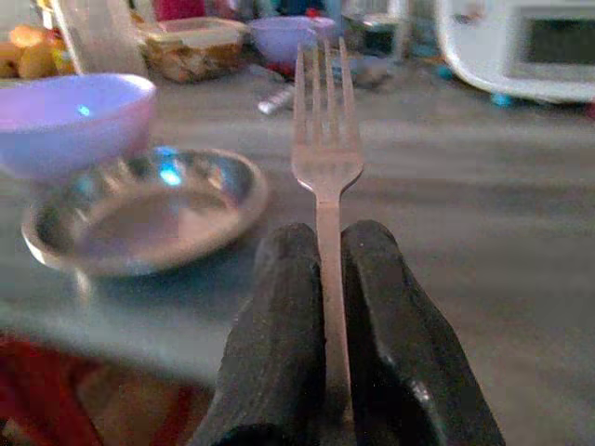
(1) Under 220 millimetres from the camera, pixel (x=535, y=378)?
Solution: Yes.
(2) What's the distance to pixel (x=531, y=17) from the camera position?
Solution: 421 millimetres.
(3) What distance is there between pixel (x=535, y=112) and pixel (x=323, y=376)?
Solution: 476 millimetres.
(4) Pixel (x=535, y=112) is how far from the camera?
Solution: 430 millimetres.
